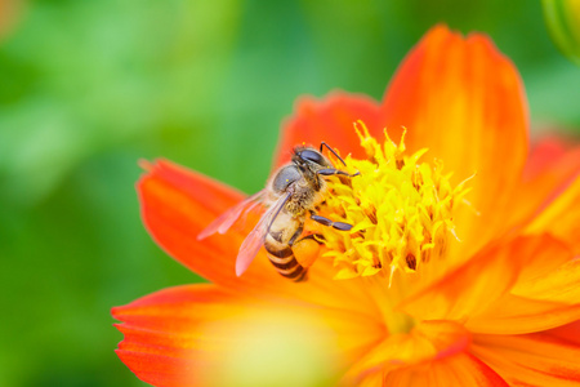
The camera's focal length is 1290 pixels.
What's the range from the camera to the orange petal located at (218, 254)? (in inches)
4.0 in.

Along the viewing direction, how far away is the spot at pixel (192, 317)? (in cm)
9.7 cm.

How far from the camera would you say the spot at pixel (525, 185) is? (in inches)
4.1 in.

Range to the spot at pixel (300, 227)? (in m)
0.102 m.

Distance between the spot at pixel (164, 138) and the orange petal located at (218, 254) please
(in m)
0.032 m.

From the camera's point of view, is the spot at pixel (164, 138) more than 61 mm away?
Yep.

